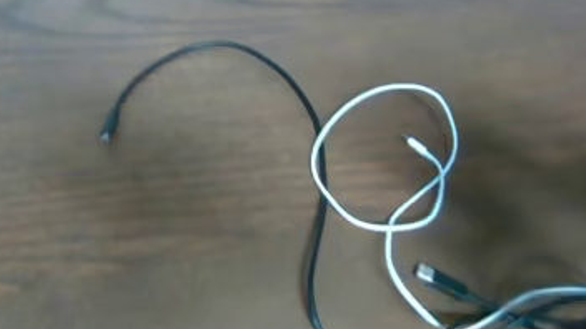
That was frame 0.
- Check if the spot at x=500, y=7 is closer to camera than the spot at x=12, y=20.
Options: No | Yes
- No
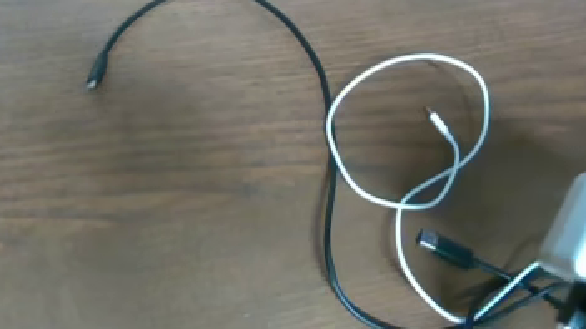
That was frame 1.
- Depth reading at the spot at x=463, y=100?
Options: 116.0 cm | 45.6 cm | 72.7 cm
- 45.6 cm
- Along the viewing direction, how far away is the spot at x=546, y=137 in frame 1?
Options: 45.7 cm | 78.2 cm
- 45.7 cm
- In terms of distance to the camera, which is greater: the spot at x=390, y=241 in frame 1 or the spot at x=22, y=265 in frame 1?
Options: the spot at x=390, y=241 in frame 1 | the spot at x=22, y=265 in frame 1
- the spot at x=390, y=241 in frame 1
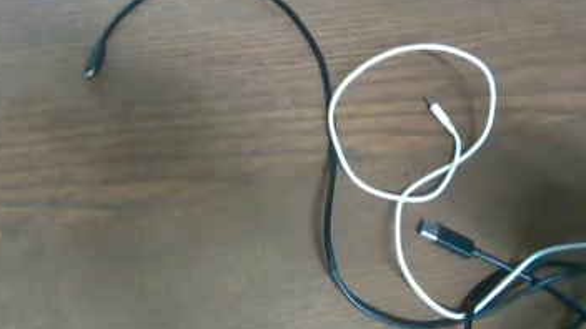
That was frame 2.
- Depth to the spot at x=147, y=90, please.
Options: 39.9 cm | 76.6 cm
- 39.9 cm
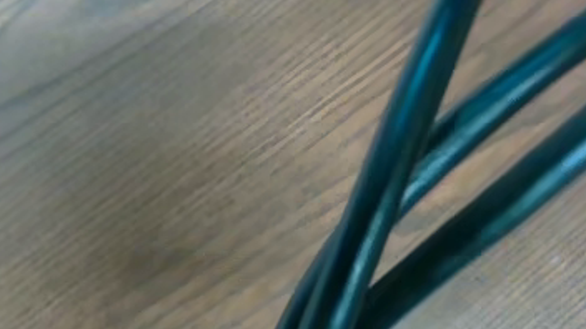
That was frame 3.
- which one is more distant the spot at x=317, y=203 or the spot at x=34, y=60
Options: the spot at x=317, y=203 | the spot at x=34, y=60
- the spot at x=34, y=60
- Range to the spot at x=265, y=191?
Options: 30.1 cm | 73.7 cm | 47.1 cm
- 30.1 cm
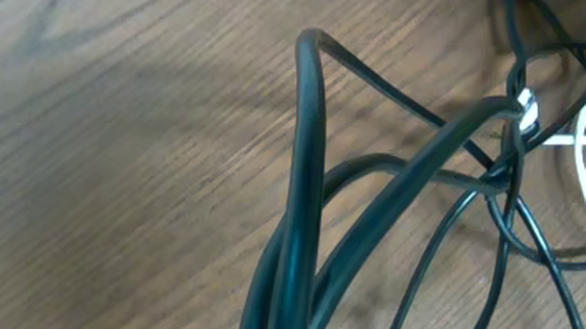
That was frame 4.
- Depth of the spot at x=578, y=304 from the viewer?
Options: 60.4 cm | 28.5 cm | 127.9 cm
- 28.5 cm
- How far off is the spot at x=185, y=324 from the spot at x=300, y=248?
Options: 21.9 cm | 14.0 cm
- 21.9 cm
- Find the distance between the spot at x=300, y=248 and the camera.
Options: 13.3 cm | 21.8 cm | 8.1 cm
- 8.1 cm
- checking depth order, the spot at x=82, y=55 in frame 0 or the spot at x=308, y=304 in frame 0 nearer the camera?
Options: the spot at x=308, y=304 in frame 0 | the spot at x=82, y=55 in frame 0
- the spot at x=308, y=304 in frame 0
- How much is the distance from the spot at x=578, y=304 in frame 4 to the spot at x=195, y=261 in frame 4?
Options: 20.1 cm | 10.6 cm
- 20.1 cm
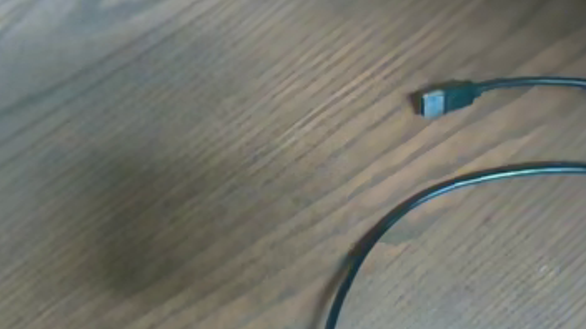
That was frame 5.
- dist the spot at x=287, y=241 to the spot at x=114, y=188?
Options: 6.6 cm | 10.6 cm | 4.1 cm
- 10.6 cm
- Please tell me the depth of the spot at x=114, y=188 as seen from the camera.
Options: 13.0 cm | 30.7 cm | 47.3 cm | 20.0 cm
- 30.7 cm
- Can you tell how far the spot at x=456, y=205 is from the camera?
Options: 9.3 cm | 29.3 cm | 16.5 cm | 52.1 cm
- 29.3 cm
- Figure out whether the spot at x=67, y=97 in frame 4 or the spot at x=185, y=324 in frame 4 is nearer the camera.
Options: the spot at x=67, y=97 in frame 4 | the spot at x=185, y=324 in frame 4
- the spot at x=185, y=324 in frame 4
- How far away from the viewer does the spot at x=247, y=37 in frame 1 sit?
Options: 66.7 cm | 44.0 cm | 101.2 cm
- 44.0 cm
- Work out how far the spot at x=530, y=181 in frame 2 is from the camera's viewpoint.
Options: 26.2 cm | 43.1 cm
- 43.1 cm
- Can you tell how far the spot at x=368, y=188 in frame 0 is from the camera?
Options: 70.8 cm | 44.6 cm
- 44.6 cm
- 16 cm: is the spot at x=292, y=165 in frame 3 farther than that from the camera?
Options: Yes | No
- Yes
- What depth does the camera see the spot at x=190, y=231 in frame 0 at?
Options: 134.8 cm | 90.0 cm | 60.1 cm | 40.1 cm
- 40.1 cm
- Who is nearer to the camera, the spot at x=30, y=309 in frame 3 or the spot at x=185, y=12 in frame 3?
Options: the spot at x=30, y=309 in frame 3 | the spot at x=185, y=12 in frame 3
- the spot at x=30, y=309 in frame 3
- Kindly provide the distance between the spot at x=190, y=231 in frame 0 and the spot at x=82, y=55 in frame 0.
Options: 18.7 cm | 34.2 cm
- 18.7 cm
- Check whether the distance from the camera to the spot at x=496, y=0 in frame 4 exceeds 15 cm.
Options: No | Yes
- Yes
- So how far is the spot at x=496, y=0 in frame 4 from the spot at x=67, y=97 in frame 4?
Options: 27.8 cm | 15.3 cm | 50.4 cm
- 27.8 cm
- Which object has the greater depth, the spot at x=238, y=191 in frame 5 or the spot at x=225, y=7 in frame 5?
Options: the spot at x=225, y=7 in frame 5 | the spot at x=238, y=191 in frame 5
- the spot at x=225, y=7 in frame 5
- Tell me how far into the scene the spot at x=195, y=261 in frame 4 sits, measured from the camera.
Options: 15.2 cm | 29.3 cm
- 29.3 cm
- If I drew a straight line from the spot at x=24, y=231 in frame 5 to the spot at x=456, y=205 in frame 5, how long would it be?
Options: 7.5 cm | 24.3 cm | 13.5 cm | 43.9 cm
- 24.3 cm
